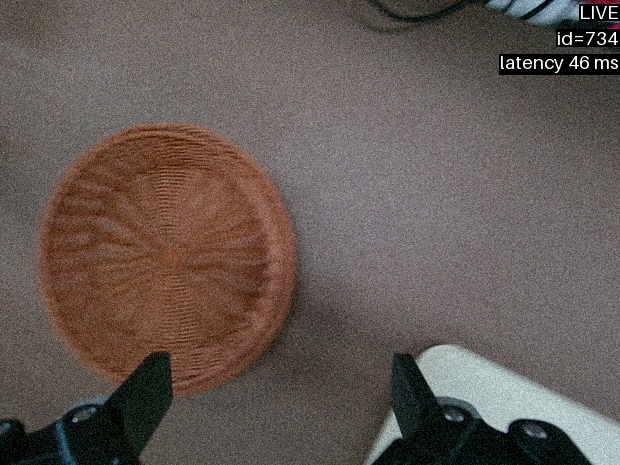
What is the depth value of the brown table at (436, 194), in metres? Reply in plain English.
It's about 0.420 m away.
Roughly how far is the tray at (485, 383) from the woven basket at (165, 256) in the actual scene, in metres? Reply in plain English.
It's about 0.393 m.
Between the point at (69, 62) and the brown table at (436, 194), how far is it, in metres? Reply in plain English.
roughly 0.479 m
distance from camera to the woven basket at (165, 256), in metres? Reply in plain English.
Its depth is about 0.448 m.
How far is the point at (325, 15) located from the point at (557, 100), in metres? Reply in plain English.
Close to 0.275 m.
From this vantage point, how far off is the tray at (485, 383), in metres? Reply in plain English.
Maybe 0.414 m.
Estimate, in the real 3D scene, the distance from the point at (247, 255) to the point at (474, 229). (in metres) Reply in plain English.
About 0.257 m apart.
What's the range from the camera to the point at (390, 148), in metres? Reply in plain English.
Close to 0.425 m.
